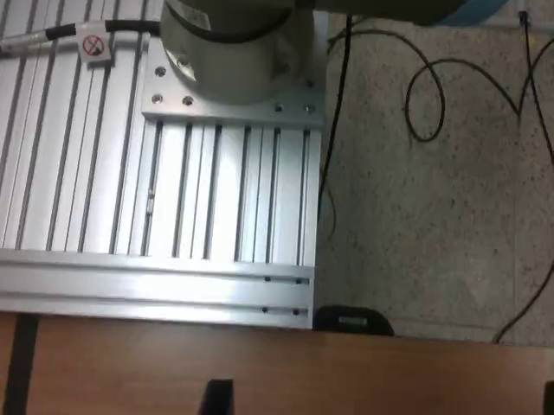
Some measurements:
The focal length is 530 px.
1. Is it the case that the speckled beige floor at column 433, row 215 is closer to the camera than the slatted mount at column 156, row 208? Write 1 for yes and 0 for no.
0
